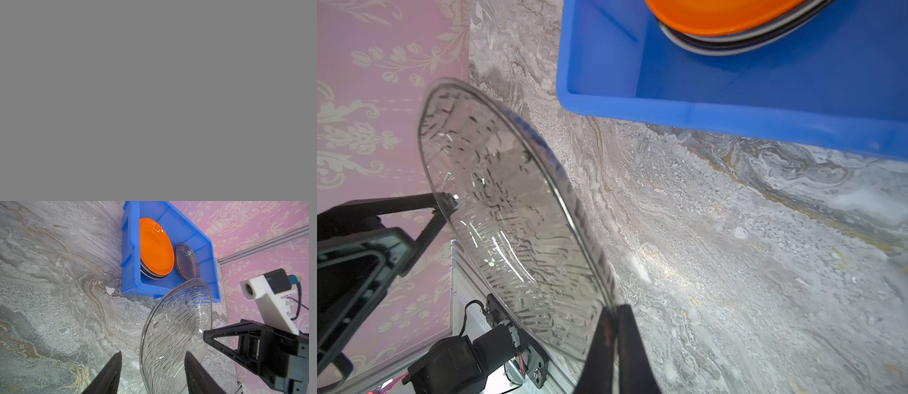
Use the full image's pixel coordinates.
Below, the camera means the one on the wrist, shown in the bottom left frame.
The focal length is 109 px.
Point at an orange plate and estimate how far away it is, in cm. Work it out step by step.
Location: (155, 246)
Edges: (156, 222), (157, 275)
Apparent span = √((157 − 156)² + (275 − 222)²) = 53 px
Physical span ≈ 15.0 cm
Depth = focal length × physical span ÷ apparent span = 109 × 15.0 ÷ 53 = 30.8 cm
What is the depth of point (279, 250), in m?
0.588
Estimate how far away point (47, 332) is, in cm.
17.6
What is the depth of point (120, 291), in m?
0.268
